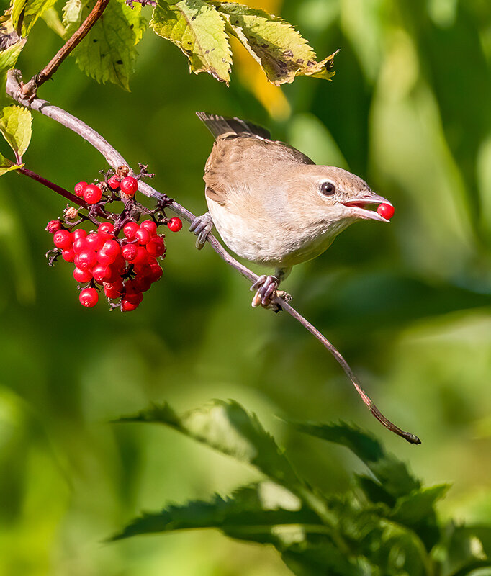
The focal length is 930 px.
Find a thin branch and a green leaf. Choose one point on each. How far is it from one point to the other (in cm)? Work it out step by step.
Thin branch: pixel (188, 214), depth ≈ 27.3 cm
Green leaf: pixel (228, 514), depth ≈ 34.4 cm
Gap across the image ≈ 10.6 cm
Depth gap = 34.4 − 27.3 = 7.1 cm
Straight-line distance = √(gap across the image² + depth gap²) = √(10.6² + 7.1²) = 12.8 cm
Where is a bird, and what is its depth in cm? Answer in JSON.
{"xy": [275, 201], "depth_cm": 34.8}
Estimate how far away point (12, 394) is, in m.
0.414
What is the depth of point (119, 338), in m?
0.440
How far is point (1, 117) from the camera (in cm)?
26.3
